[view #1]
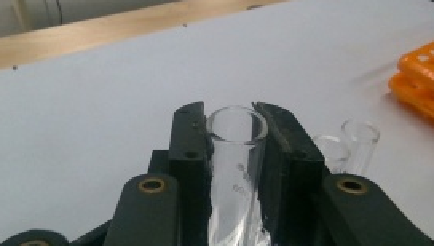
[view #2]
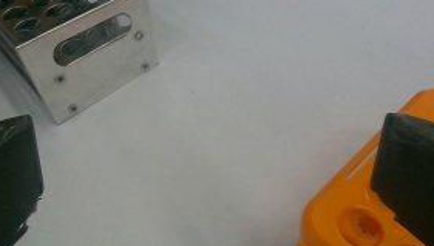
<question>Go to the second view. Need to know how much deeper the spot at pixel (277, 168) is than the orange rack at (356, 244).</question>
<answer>The spot at pixel (277, 168) is farther by 8.2 centimeters.</answer>
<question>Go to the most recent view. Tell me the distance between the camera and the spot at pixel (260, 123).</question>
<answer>I'd say 24.9 centimeters.</answer>
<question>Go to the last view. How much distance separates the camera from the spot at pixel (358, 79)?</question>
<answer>Somewhere near 27.5 centimeters.</answer>
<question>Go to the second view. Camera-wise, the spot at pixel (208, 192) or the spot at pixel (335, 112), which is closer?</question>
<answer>The spot at pixel (208, 192) is closer.</answer>
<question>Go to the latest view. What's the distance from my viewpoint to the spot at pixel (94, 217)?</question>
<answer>That's 20.2 centimeters.</answer>
